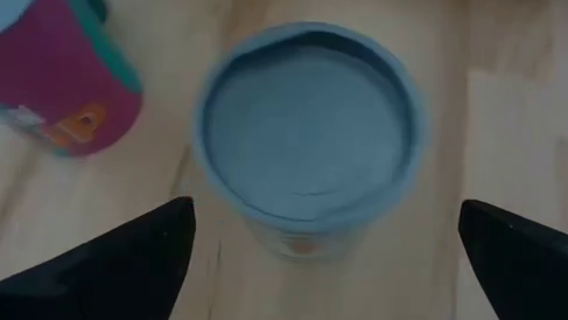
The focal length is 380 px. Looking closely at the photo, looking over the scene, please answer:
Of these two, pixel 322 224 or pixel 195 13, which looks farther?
pixel 195 13

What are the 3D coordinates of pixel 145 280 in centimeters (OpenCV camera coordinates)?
(-2.8, 2.4, 7.8)

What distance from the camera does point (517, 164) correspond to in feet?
0.60

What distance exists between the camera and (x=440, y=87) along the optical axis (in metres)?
0.20

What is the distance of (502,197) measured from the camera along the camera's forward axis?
0.581ft

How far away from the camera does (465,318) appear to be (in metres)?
0.16

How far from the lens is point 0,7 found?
0.13 m

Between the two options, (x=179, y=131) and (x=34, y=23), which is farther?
(x=179, y=131)

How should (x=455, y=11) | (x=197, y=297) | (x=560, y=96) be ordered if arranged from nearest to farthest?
(x=197, y=297)
(x=560, y=96)
(x=455, y=11)

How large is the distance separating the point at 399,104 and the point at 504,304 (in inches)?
2.27

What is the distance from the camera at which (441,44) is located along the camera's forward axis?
208 millimetres

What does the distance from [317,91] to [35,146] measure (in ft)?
0.53

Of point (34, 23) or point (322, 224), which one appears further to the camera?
point (34, 23)

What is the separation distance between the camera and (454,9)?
8.54 inches

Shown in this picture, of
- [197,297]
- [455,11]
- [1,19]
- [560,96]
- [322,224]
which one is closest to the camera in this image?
[322,224]

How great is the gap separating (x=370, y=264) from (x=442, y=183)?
53mm

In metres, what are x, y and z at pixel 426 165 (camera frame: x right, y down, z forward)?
(0.071, 0.003, 0.184)

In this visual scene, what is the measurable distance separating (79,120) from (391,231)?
0.15 metres

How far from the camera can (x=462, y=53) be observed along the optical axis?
0.21 metres

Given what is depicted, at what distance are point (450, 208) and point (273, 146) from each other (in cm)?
11.2

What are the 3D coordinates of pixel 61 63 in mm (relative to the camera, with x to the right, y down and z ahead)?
(-84, -36, 145)

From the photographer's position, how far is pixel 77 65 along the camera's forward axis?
152 millimetres

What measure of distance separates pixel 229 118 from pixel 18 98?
0.299 ft
